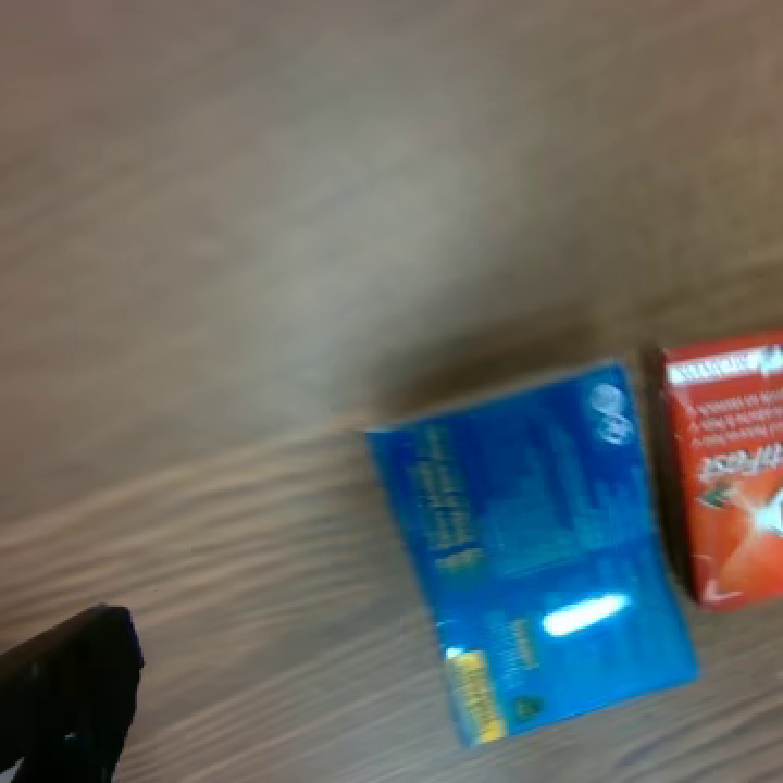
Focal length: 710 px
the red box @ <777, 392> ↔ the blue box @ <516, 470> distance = 0.08 m
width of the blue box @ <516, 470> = 0.07 m
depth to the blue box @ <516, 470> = 0.21 m
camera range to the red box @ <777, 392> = 0.21 m
